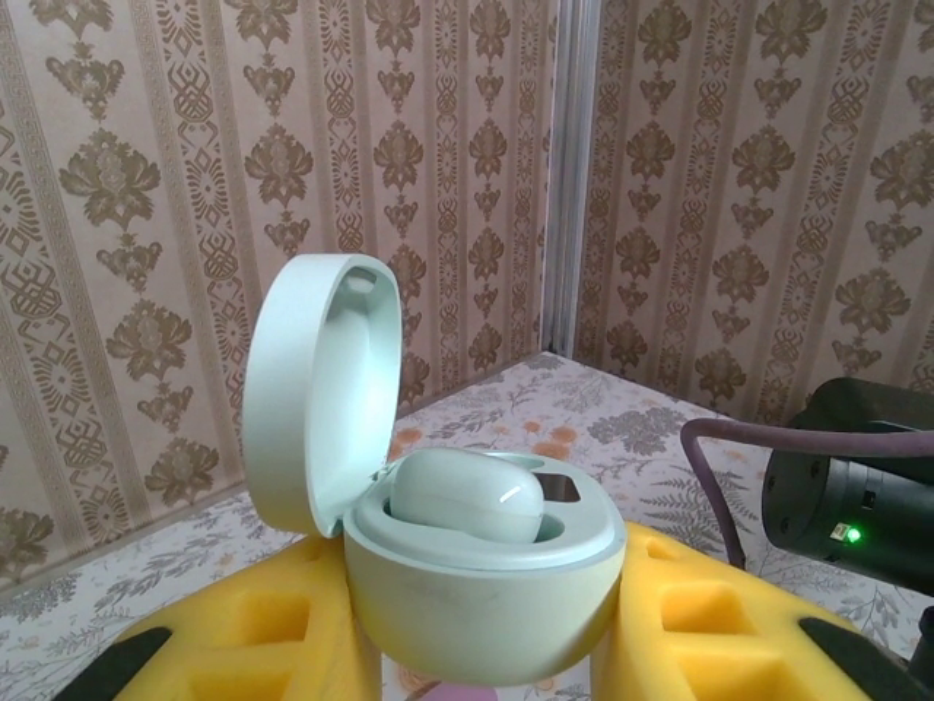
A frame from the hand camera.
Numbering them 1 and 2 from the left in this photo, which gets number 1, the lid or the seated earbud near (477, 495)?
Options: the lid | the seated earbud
the lid
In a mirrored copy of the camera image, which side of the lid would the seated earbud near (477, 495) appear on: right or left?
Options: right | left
left
